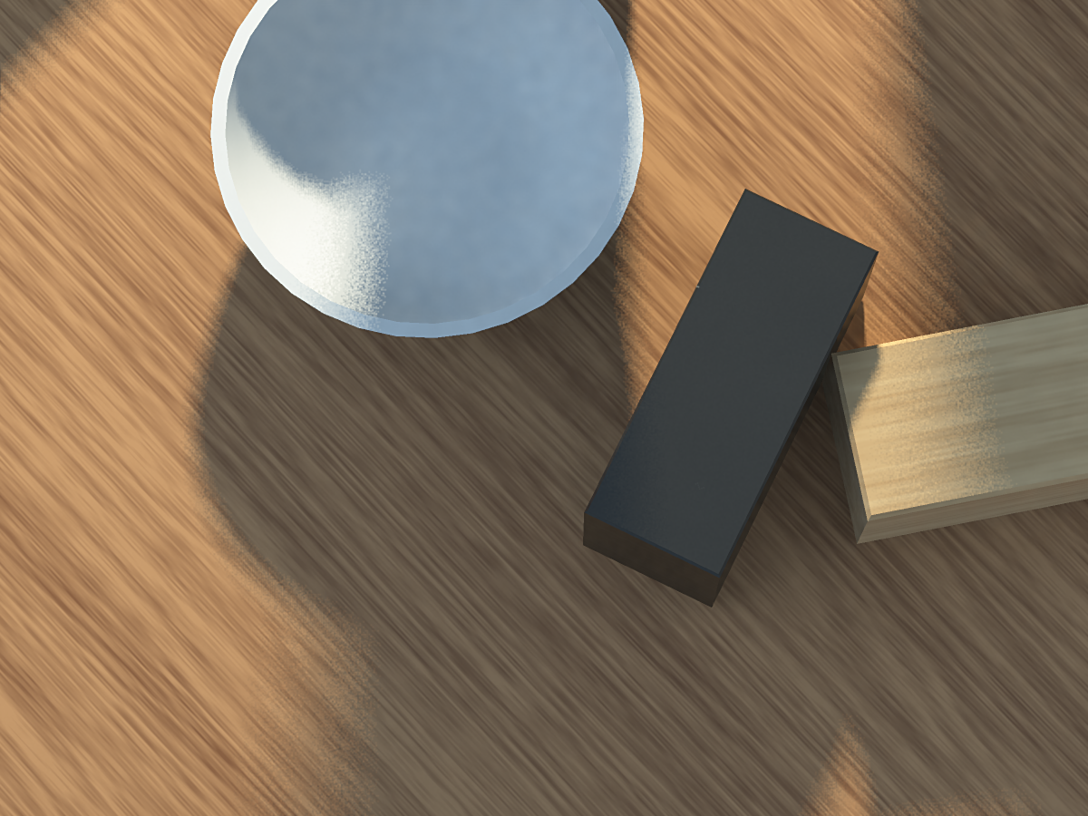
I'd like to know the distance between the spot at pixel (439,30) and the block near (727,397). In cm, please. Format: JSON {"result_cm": 11.1}
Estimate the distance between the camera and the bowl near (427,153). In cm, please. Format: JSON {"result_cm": 79.4}
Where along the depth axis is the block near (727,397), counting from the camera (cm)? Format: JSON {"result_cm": 74.6}
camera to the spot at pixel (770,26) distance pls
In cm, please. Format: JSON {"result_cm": 80.4}
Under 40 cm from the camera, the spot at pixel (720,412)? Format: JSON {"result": false}
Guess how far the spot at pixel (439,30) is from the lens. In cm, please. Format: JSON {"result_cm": 79.7}
